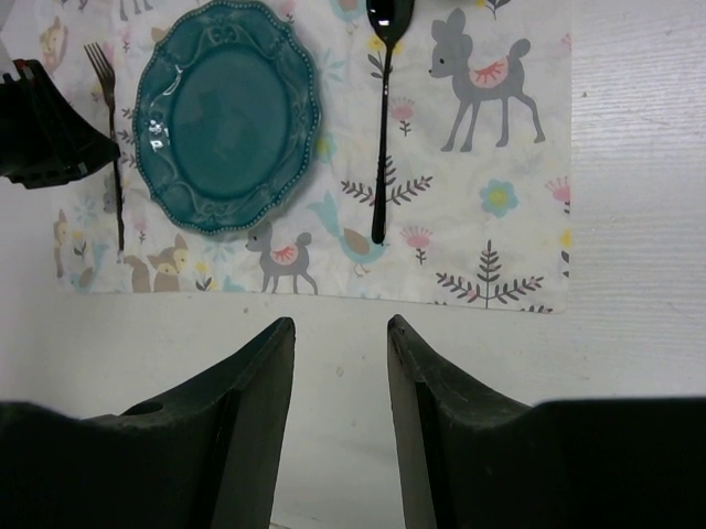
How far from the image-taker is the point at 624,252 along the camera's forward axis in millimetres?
286

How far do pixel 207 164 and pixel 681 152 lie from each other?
14.60 inches

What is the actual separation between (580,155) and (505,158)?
48mm

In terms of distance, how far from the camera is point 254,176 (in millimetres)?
387

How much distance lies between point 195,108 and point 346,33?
16.1 cm

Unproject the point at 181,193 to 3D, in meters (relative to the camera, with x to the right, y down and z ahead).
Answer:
(-0.165, -0.071, 0.414)

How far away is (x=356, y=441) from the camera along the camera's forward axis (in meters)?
0.375

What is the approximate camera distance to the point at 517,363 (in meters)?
0.318

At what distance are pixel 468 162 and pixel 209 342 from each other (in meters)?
0.297

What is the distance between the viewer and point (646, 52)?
27.2cm

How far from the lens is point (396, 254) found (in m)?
0.348

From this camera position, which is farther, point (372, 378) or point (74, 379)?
point (74, 379)

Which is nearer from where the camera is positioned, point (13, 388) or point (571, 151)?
point (571, 151)

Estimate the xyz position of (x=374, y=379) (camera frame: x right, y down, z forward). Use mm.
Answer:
(16, 94, 365)

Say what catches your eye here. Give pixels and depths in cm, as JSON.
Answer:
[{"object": "spoon", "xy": [382, 143], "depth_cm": 34.5}, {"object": "plate", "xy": [226, 116], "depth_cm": 39.7}]

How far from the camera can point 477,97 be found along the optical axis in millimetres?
315

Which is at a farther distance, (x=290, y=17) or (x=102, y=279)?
(x=102, y=279)

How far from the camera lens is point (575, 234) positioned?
11.67 inches
